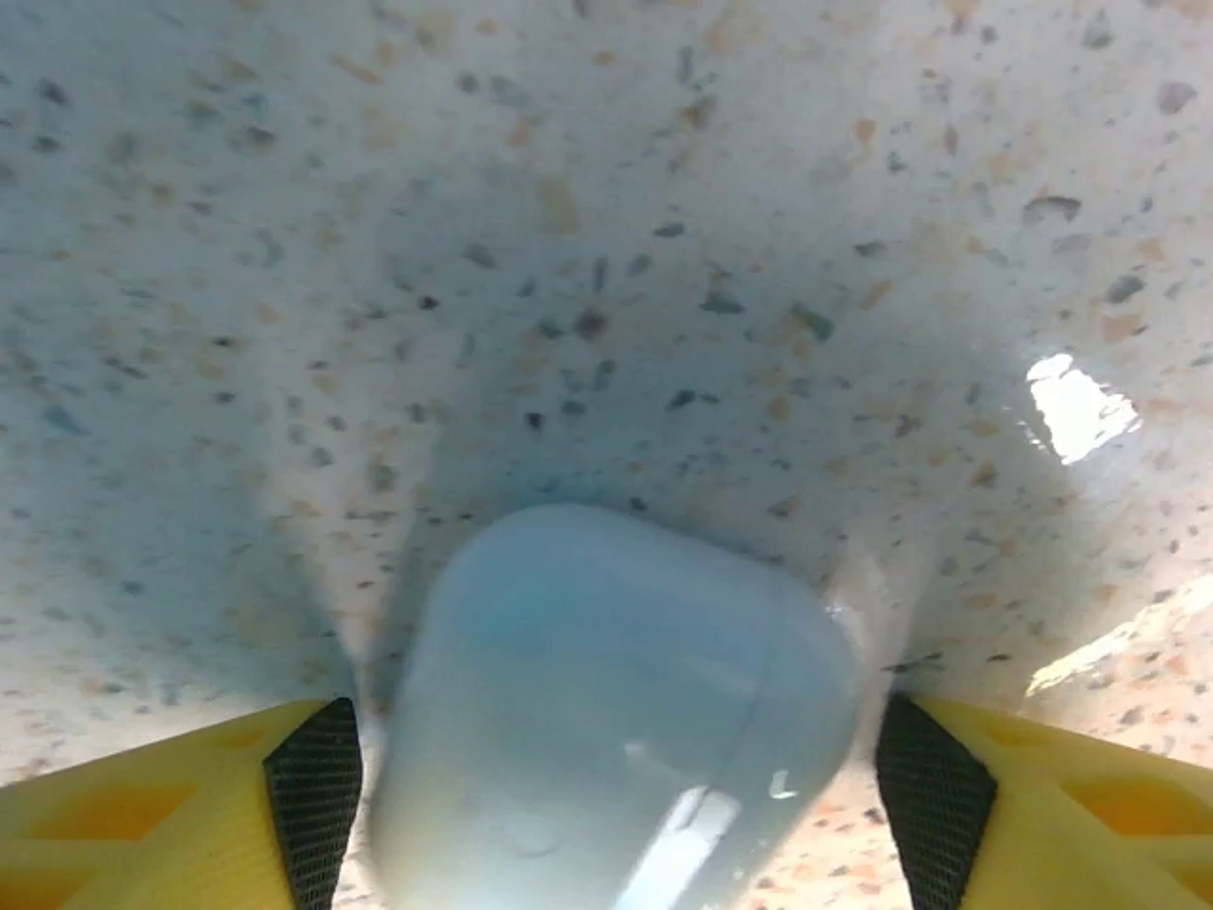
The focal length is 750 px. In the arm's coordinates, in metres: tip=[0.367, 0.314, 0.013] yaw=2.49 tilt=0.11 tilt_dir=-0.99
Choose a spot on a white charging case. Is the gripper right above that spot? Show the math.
White charging case: pixel (616, 721)
Where the gripper would land: (620, 738)
Offset right in the picture ≈ 0.000 m
Offset up in the picture ≈ 0.014 m
Picture right, in the arm's axes = (cos(yaw), sin(yaw)) = (cos(2.49), sin(2.49)) = (-0.795, 0.606)
Picture up, in the arm's axes = (-sin(yaw), cos(yaw)) = (-0.606, -0.795)
Move = offset right × picture right + offset up × picture up = 0.000 × (-0.795, 0.606) + 0.014 × (-0.606, -0.795) = (-0.008, -0.011) m
Goal = tip + move = (0.367, 0.314) + (-0.008, -0.011) = (0.359, 0.303) m
Length of the move = √((-0.008)² + (-0.011)²) = 0.014 m
Lined up (within 0.02 m)? 0.014 < 0.02, so yes
